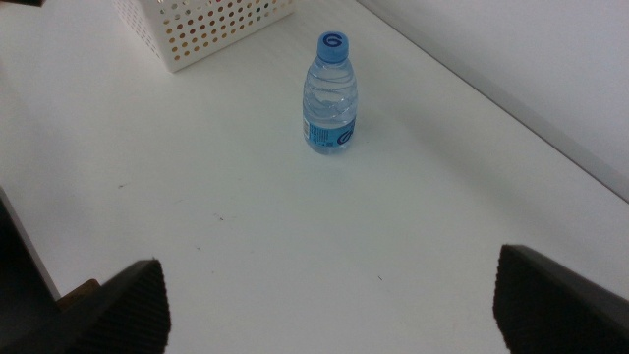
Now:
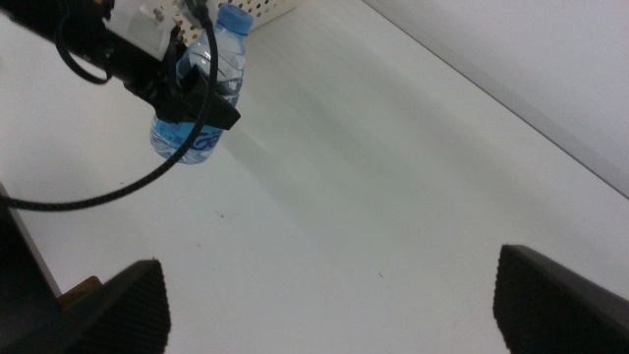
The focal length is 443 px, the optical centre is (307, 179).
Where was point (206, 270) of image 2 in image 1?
[206, 273]
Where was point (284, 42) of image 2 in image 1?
[282, 45]
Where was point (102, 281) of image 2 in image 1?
[101, 283]
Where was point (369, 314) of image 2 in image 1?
[368, 315]
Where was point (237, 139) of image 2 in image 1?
[234, 143]
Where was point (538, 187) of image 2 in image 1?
[536, 188]
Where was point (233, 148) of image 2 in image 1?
[231, 152]
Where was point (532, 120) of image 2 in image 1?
[530, 121]
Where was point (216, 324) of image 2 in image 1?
[216, 327]
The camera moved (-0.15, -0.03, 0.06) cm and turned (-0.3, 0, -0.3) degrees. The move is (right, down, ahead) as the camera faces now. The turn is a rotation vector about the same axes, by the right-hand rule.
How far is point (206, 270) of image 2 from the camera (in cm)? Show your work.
In image 1: (206, 273)
Lens distortion: small
Without the rotation = (206, 273) rotated by (0.3, 0, 0.3) degrees = (206, 270)
Disparity in x = 206 - 206 = 0 px, too small to triangulate
Estimated depth ~ 48.4 cm
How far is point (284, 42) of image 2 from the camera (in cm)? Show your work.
In image 1: (282, 45)
Lens distortion: small
Without the rotation = (282, 45) rotated by (0.3, 0, 0.3) degrees = (283, 42)
Disparity in x = 283 - 284 = -1 px, too small to triangulate
Estimated depth ~ 67.0 cm
